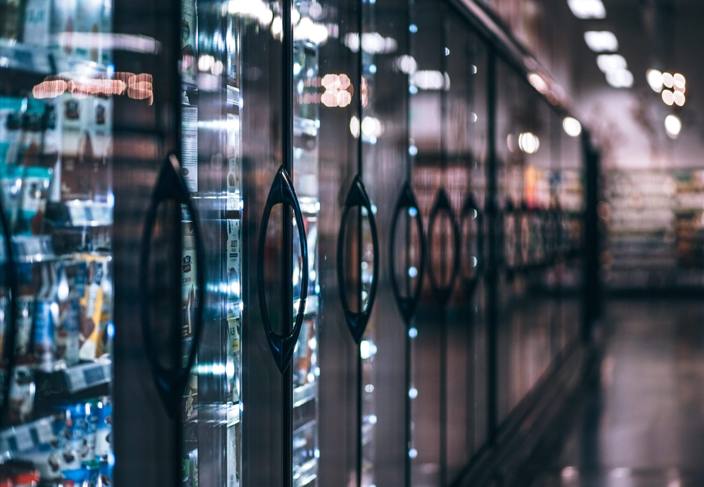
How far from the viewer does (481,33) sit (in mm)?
4078

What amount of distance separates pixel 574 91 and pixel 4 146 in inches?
600

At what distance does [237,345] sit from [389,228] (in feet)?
4.00

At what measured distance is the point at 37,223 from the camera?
3.68ft

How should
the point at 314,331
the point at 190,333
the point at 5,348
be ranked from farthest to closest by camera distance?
the point at 314,331 > the point at 190,333 > the point at 5,348

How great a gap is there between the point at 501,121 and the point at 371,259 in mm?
2564

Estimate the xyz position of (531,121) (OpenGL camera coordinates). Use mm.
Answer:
(1474, 998, -6020)

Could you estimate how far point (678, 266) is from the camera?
49.9ft

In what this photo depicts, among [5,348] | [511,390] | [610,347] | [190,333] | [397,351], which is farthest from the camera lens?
[610,347]

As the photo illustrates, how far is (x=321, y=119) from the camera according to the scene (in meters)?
2.16

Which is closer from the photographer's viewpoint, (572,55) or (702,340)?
(702,340)

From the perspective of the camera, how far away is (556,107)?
7.09 m

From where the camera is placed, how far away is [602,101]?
1548cm

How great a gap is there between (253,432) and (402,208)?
1267 millimetres

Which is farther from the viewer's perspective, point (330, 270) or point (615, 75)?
point (615, 75)

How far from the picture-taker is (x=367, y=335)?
258cm

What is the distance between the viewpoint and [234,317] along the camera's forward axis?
1.68 m

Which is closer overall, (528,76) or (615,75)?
(528,76)

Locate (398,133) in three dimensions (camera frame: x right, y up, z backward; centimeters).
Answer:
(18, 42, -284)

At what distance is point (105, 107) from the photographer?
123cm

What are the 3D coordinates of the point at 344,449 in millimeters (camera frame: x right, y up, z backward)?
(-23, -661, -2357)

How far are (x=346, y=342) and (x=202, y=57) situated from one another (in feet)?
3.72

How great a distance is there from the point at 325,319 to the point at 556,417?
3.78 metres
